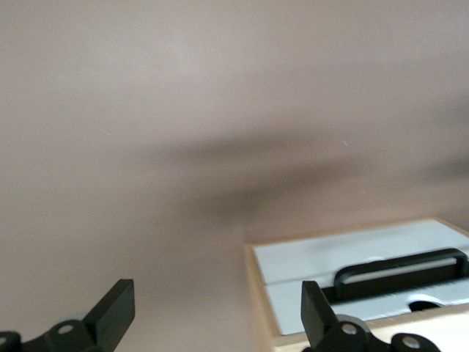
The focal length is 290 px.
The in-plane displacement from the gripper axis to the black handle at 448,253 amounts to 27.5 centimetres to the right and 4.7 centimetres down.
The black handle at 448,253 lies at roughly 35.2 centimetres from the camera.
